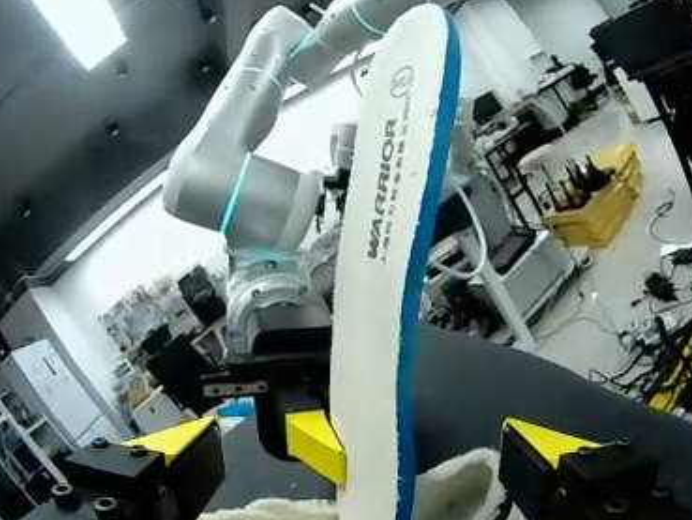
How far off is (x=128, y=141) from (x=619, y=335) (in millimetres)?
4885

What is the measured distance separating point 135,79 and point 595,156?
4218 mm

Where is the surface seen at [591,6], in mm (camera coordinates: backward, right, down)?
(-4861, 4164, -4523)

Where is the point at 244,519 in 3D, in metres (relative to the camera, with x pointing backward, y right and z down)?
(-0.158, -0.051, 0.124)

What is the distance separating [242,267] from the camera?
1.283ft

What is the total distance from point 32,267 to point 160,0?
3432mm

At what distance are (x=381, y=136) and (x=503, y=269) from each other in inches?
65.54

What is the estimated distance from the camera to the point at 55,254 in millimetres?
3880

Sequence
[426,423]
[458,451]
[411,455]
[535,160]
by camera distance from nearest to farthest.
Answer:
[411,455], [458,451], [426,423], [535,160]

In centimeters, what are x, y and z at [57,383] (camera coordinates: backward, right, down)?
(-327.5, -312.6, 126.0)

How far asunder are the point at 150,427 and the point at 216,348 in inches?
46.61

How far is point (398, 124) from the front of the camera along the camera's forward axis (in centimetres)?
13.7

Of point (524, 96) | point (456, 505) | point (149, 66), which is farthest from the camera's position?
point (524, 96)

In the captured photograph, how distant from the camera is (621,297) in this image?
1.379 m

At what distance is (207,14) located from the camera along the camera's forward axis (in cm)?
313.1

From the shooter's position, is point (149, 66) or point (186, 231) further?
point (186, 231)

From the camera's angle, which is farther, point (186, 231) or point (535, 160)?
point (186, 231)

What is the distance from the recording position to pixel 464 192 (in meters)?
1.373

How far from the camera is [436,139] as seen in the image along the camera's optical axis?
0.373 feet

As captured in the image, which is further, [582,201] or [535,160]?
[535,160]

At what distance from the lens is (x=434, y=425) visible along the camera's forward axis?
0.304 m

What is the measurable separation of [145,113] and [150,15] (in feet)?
5.197

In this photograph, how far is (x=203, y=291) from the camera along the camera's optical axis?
442.5cm
